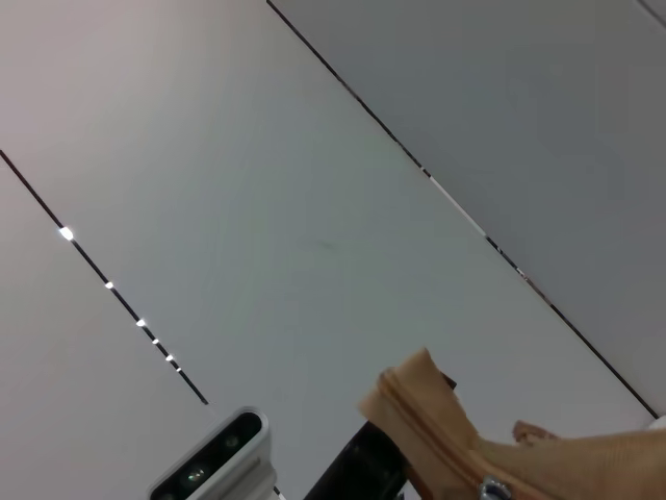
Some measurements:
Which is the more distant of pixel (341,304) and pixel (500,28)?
Pixel (341,304).

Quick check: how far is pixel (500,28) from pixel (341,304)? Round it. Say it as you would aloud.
Thirty-seven centimetres.

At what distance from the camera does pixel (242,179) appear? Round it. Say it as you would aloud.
Eighty-three centimetres.

